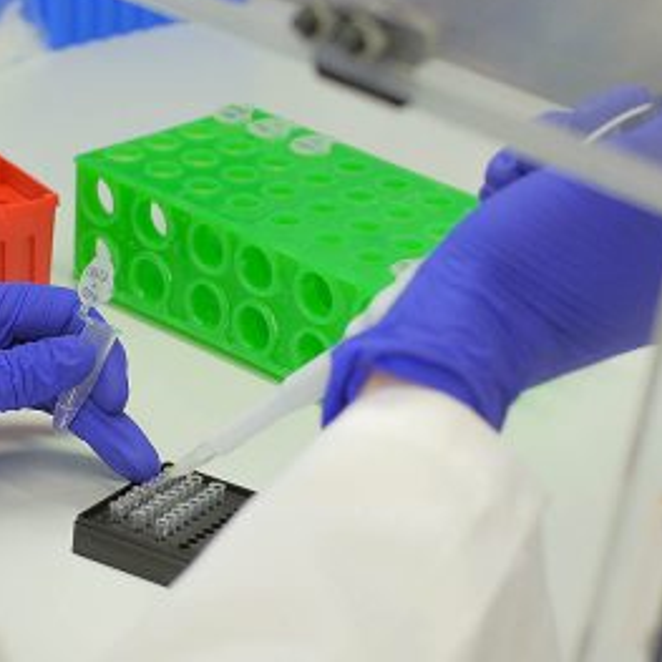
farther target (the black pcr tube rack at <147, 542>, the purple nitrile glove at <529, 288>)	the black pcr tube rack
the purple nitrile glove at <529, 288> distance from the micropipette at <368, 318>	6.4 cm
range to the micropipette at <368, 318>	100.8 cm
